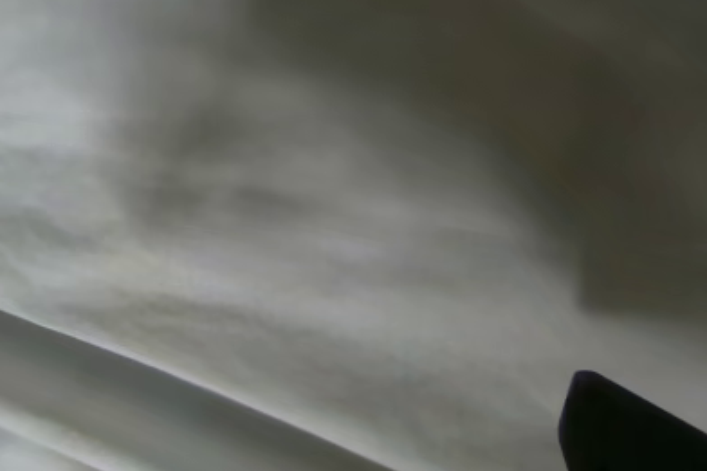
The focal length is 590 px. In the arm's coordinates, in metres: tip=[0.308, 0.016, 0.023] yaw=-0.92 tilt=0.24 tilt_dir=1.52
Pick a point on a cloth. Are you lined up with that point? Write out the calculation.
Cloth: pixel (379, 148)
Where the gripper would land: (301, 319)
Error right in the picture ~ 0.014 m
Error up in the picture ~ 0.038 m
Picture right, in the arm's axes = (cos(yaw), sin(yaw)) = (cos(-0.92), sin(-0.92)) = (0.606, -0.796)
Picture up, in the arm's axes = (-sin(yaw), cos(yaw)) = (0.796, 0.606)
Move = error right * picture right + error up * picture up = 0.014 * (0.606, -0.796) + 0.038 * (0.796, 0.606) = (0.039, 0.012) m
Goal = tip + move = (0.308, 0.016) + (0.039, 0.012) = (0.347, 0.028) m
Length of the move = sqrt(0.039**2 + 0.012**2) = 0.041 m
Lined up (within 0.02 m)? 0.041 >= 0.02, so no
